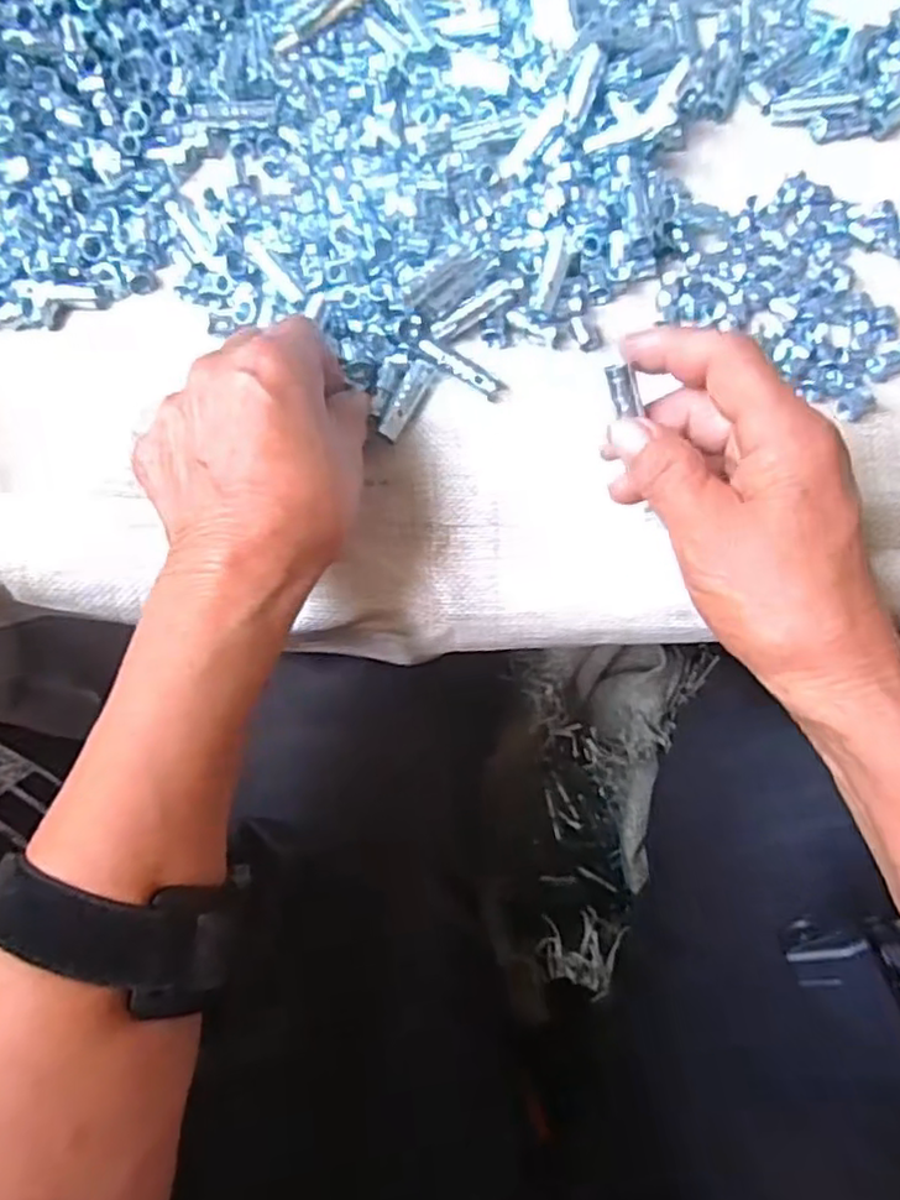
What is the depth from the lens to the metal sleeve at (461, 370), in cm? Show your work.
Opposite edges: (418, 344), (503, 394)
Actual size across the line of sight ≈ 4.5 cm
Apparent size = √((503 - 418)² + (394 - 344)²) = 99 px
Focal length ≈ 780 px
Distance = focal length · actual size / apparent size = 780 · 4.5 / 99 = 35.5 cm
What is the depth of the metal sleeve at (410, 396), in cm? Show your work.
Opposite edges: (428, 362), (385, 440)
Actual size across the line of sight ≈ 4.0 cm
Apparent size = √((428 - 385)² + (440 - 362)²) = 89 px
Distance = focal length · actual size / apparent size = 780 · 4.0 / 89 = 35.1 cm
